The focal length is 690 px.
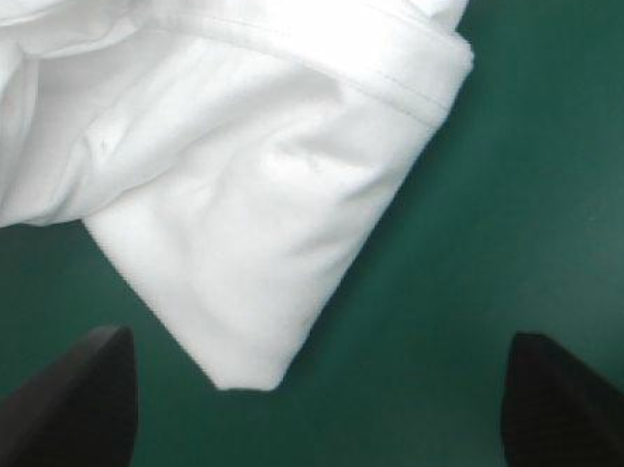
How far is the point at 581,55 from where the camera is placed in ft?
0.63

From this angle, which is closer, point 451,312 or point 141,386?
point 451,312

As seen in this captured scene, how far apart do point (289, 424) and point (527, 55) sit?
0.431ft

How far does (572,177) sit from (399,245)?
52 millimetres

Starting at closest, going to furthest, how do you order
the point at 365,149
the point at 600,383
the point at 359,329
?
the point at 600,383 → the point at 365,149 → the point at 359,329

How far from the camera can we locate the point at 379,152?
0.567ft

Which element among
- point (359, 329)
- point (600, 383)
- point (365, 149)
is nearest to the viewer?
point (600, 383)

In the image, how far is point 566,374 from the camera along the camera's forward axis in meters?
0.10

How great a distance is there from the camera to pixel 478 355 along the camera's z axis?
0.639 ft

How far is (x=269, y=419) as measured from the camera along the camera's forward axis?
221 mm

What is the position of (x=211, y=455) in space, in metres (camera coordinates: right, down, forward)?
(-0.032, 0.071, 0.229)

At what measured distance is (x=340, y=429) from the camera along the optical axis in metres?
0.21

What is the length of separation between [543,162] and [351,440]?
97 millimetres

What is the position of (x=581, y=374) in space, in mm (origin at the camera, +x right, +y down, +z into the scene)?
(39, 21, 104)

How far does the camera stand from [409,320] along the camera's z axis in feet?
0.67

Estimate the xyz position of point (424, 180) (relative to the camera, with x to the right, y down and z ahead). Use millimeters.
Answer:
(34, -16, 209)

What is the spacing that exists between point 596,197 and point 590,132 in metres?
0.02

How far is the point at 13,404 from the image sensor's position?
9.2cm

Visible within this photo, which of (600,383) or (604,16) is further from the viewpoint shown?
(604,16)

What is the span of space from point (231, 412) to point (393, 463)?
5.6cm

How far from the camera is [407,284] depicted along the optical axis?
0.679 ft

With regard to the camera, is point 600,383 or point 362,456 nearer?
point 600,383

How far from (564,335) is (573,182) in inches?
1.62
